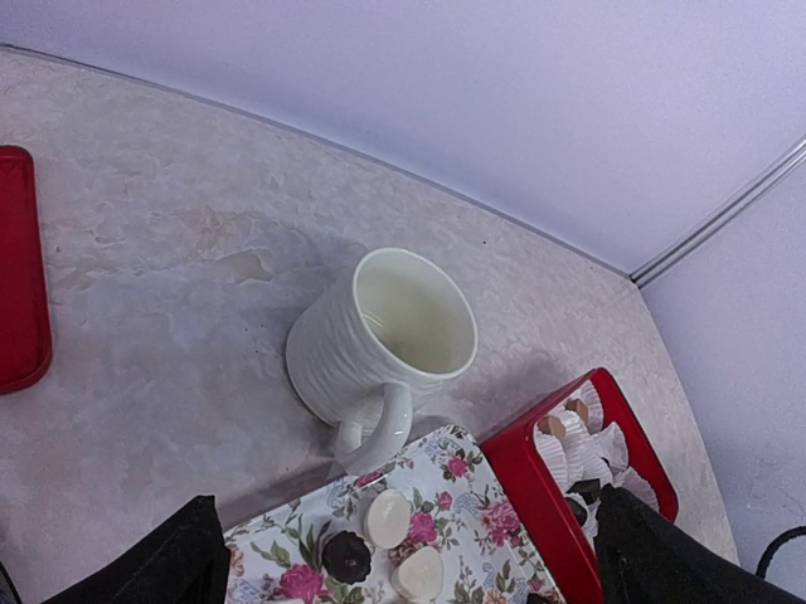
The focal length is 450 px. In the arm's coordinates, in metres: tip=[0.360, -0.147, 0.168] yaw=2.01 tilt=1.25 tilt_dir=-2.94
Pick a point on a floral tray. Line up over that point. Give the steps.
Floral tray: at (466, 516)
Spot straight below the gripper: (239, 567)
Offset right in the picture ≈ 0.156 m
Offset up in the picture ≈ 0.053 m
Picture right, in the arm's axes = (cos(yaw), sin(yaw)) = (cos(2.01), sin(2.01)) = (-0.425, 0.905)
Picture up, in the arm's axes = (-sin(yaw), cos(yaw)) = (-0.905, -0.425)
Move = offset right × picture right + offset up × picture up = 0.156 × (-0.425, 0.905) + 0.053 × (-0.905, -0.425) = (-0.114, 0.119) m
New position = tip + move = (0.360, -0.147) + (-0.114, 0.119) = (0.246, -0.028) m
Length of the move = √((-0.114)² + 0.119²) = 0.165 m
Lined up before the move (within 0.02 m)? 0.165 ≥ 0.02, so no
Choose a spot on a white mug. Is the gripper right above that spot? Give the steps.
White mug: at (393, 305)
Spot straight below the gripper: (239, 567)
Offset right in the picture ≈ 0.064 m
Offset up in the picture ≈ 0.173 m
Picture right, in the arm's axes = (cos(yaw), sin(yaw)) = (cos(2.01), sin(2.01)) = (-0.425, 0.905)
Picture up, in the arm's axes = (-sin(yaw), cos(yaw)) = (-0.905, -0.425)
Move = offset right × picture right + offset up × picture up = 0.064 × (-0.425, 0.905) + 0.173 × (-0.905, -0.425) = (-0.184, -0.016) m
New position = tip + move = (0.360, -0.147) + (-0.184, -0.016) = (0.176, -0.163) m
Length of the move = √((-0.184)² + (-0.016)²) = 0.185 m
Lined up (within 0.02 m)? 0.185 ≥ 0.02, so no
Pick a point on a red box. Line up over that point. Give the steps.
Red box: at (535, 496)
Spot straight below the gripper: (239, 567)
Offset right in the picture ≈ 0.192 m
Offset up in the picture ≈ 0.061 m
Picture right, in the arm's axes = (cos(yaw), sin(yaw)) = (cos(2.01), sin(2.01)) = (-0.425, 0.905)
Picture up, in the arm's axes = (-sin(yaw), cos(yaw)) = (-0.905, -0.425)
Move = offset right × picture right + offset up × picture up = 0.192 × (-0.425, 0.905) + 0.061 × (-0.905, -0.425) = (-0.137, 0.148) m
New position = tip + move = (0.360, -0.147) + (-0.137, 0.148) = (0.223, 0.001) m
Length of the move = √((-0.137)² + 0.148²) = 0.202 m
Lined up before the move (within 0.02 m)? 0.202 ≥ 0.02, so no
